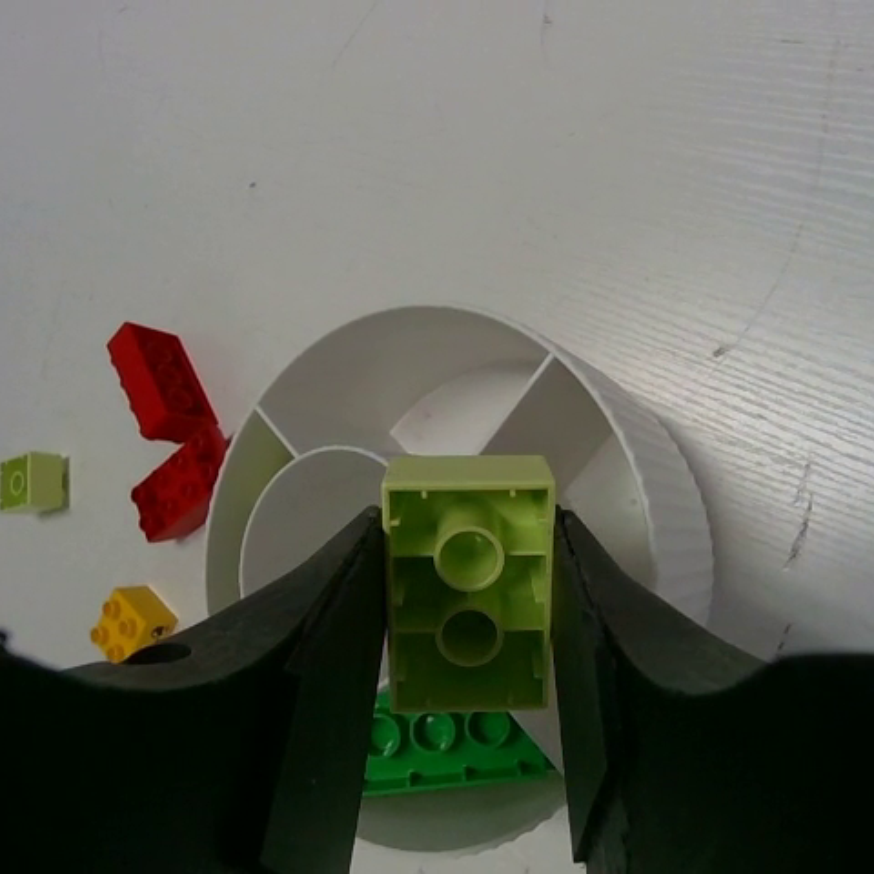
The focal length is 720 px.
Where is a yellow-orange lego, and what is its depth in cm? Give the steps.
Location: (135, 618)
Endpoints: (100, 648), (157, 597)
Size in the image = √((157 - 100)² + (648 - 597)²) = 76 px
True size ≈ 3.7 cm
Depth = focal length × true size / size in the image = 720 × 3.7 / 76 = 35.1 cm
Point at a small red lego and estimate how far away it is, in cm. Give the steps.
Location: (157, 374)
Endpoints: (130, 322), (185, 439)
Size in the image = √((185 - 130)² + (439 - 322)²) = 129 px
True size ≈ 6.9 cm
Depth = focal length × true size / size in the image = 720 × 6.9 / 129 = 38.5 cm
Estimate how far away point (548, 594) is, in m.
0.138
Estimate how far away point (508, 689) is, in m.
0.143
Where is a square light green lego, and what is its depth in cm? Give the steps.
Location: (35, 477)
Endpoints: (0, 482), (66, 482)
Size in the image = 66 - 0 = 66 px
True size ≈ 3.9 cm
Depth = focal length × true size / size in the image = 720 × 3.9 / 66 = 42.5 cm
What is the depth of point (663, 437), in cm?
21.5
